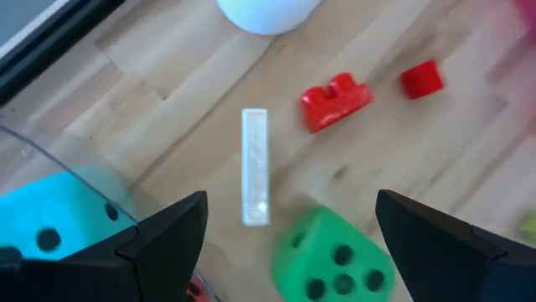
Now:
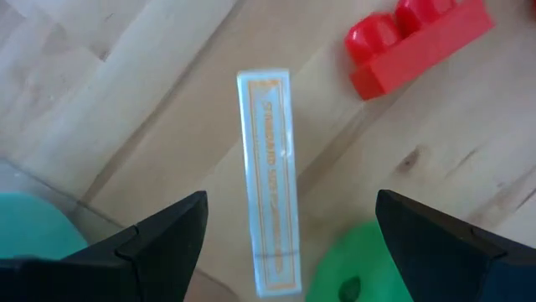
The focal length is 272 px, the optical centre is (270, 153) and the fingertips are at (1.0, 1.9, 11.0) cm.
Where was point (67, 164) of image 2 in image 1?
[131, 158]
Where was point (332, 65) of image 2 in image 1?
[293, 114]
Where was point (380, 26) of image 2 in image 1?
[317, 93]
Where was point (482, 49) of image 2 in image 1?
[379, 110]
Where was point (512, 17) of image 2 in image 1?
[391, 93]
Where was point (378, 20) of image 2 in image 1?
[316, 89]
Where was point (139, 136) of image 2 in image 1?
[177, 144]
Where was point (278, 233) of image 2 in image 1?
[257, 188]
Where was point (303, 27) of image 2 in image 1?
[277, 91]
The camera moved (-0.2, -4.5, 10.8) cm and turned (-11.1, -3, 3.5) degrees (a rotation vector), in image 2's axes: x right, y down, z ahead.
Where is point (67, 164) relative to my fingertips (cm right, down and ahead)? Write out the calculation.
Same point in image 1: (131, 158)
Lens distortion: small
Corrected for the turn = (131, 158) rotated by (11.1, 3, -3.5) degrees = (146, 113)
Parallax in x = 146 - 67 = 79 px
Pixels from centre = 146 - 270 = -124 px
Depth = (focal length * move right - pixels from centre * move ahead) / parallax = (272 * (-0.2) - (-124) * 10.8) / 79 = (-54.4 - (-1339.2)) / 79 = 1284.8 / 79 = 16.3 cm
Right of the camera = (x - centre x) * depth / focal length = (67 - 270) * 16.3 / 272 = -12.2 cm
Down from the camera = (y - centre y) * depth / focal length = (164 - 153) * 16.3 / 272 = 0.7 cm
From the fingertips = (right, down, depth) - fingertips = (-12.2, 0.7, 16.3) - (1.0, 1.9, 11.0) = (-13.2, -1.2, 5.3) cm
Between the fingers? no
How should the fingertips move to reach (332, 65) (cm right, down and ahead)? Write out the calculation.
Same point in image 1: (293, 114)
Lens distortion: small
Corrected for the turn = (293, 114) rotated by (11.1, 3, -3.5) degrees = (305, 56)
Parallax in x = 305 - 332 = -27 px
Pixels from centre = 305 - 270 = 35 px
Depth = (focal length * move right - pixels from centre * move ahead) / parallax = (272 * (-0.2) - 35 * 10.8) / (-27) = (-54.4 - 378) / (-27) = -432.4 / (-27) = 16.0 cm
Right of the camera = (x - centre x) * depth / focal length = (332 - 270) * 16.0 / 272 = 3.6 cm
Down from the camera = (y - centre y) * depth / focal length = (65 - 153) * 16.0 / 272 = -5.2 cm
From the fingertips = (right, down, depth) - fingertips = (3.6, -5.2, 16.0) - (1.0, 1.9, 11.0) = (2.6, -7.1, 5.0) cm
Between the fingers? no
